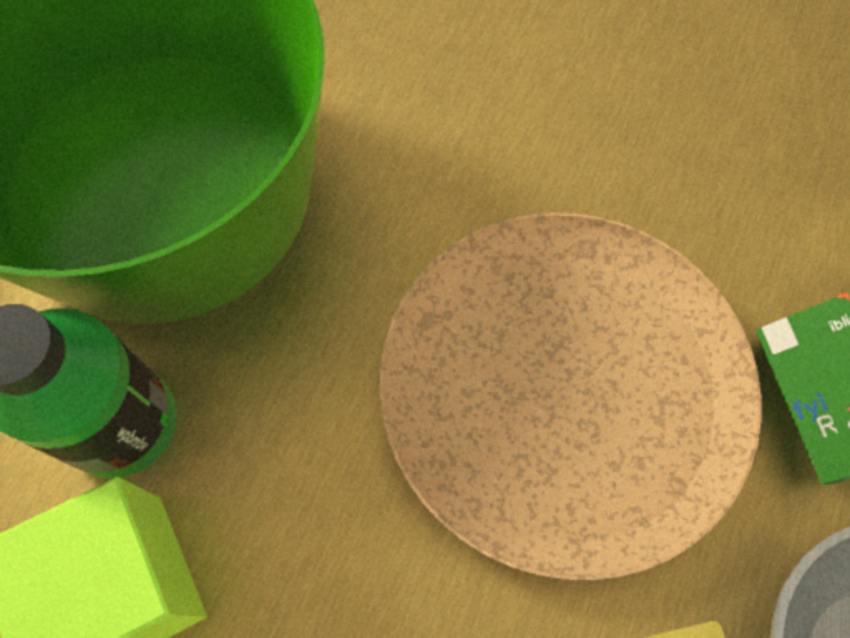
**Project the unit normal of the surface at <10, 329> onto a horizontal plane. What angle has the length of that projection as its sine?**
approximately 0 deg

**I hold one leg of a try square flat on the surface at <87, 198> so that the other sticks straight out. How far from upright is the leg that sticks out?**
approximately 0 deg

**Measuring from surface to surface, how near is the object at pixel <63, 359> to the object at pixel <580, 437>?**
approximately 9.8 centimeters

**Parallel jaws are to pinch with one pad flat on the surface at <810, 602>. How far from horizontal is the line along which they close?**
approximately 48 deg

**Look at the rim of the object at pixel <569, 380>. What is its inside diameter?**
approximately 17.3 centimeters

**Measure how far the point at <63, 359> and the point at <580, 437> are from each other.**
approximately 22.4 centimeters

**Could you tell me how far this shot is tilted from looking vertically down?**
approximately 21 deg

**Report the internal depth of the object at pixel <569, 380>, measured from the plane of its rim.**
approximately 1.3 centimeters

